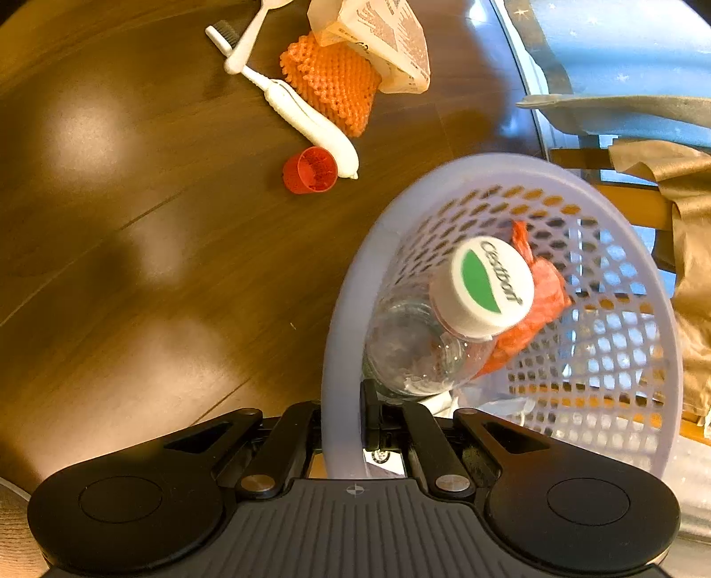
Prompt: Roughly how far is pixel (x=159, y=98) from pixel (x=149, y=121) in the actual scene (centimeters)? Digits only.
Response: 2.0

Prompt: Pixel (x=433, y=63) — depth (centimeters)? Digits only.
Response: 35.3

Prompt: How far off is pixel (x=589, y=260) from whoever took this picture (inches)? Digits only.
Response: 7.0

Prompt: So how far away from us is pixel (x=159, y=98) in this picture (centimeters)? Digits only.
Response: 17.3

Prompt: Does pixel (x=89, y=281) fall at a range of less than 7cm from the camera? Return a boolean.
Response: False

